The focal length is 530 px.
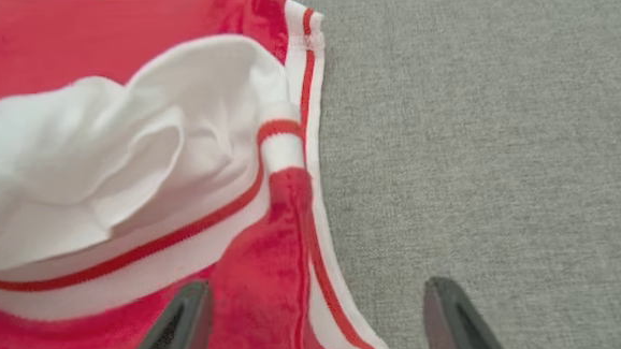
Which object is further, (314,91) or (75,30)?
(75,30)

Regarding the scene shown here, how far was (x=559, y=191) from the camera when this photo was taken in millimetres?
173

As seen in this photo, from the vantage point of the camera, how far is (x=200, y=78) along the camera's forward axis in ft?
0.417

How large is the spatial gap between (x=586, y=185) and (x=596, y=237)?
0.069ft

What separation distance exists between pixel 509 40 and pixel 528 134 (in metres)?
0.057

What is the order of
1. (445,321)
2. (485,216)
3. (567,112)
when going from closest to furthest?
(445,321) → (485,216) → (567,112)

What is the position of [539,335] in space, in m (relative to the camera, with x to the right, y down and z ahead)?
(0.063, 0.044, 0.142)

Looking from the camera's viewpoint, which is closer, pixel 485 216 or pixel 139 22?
pixel 485 216

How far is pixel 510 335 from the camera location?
0.470 feet

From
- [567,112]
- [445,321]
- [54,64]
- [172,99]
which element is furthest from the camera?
[54,64]

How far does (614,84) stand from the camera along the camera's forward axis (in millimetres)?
205

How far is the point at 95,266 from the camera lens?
5.46 inches

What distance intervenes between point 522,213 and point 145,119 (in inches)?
4.67

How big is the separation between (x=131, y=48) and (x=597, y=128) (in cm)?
18.5

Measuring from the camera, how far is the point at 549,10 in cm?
24.2

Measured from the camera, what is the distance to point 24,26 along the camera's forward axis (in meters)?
0.235

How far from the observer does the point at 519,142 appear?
0.188 metres

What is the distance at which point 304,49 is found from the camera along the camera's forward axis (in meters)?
0.218

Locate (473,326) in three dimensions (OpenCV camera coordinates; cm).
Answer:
(2.8, 2.6, 8.8)

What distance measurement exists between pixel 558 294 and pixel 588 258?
1.7 centimetres

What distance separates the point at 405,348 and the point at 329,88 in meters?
0.110

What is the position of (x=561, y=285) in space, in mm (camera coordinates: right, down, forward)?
(73, 32, 151)

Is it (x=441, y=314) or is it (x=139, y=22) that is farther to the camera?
(x=139, y=22)
